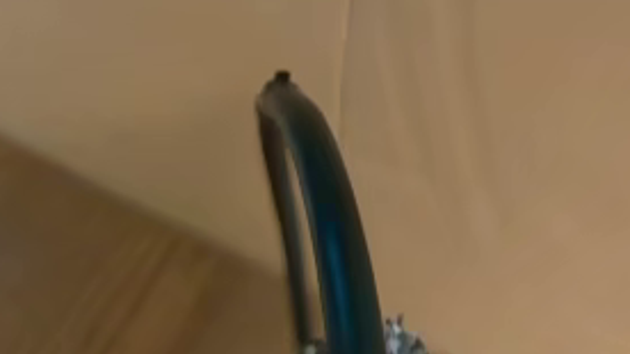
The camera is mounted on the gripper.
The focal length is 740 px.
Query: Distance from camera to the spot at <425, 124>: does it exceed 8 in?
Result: yes
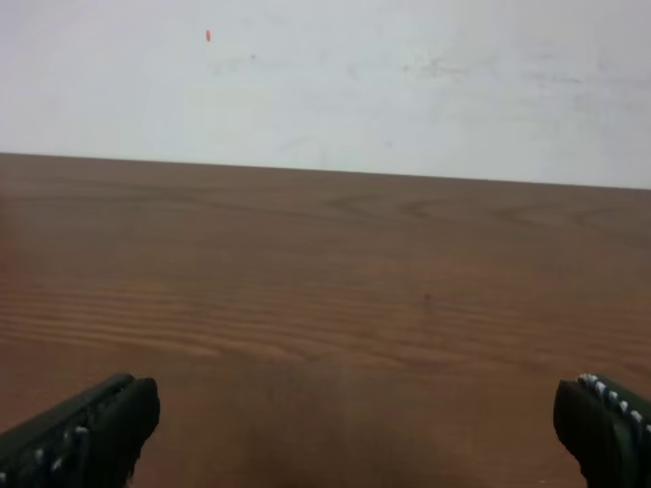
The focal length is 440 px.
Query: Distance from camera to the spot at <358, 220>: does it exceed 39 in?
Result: no
